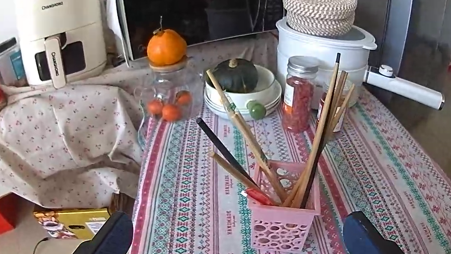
Operator: For the log: distance between the green squash at (237, 75) and the pink perforated basket at (278, 228)?
Robot: about 12.8 in
Operator: Width across the green squash at (237, 75), please.
Robot: about 3.7 in
Operator: What's the distance to the pink perforated basket at (278, 228) from the camera position?
Robot: about 11.0 in
Operator: What's the depth of the orange at (170, 111) in this frame?
Robot: about 20.7 in
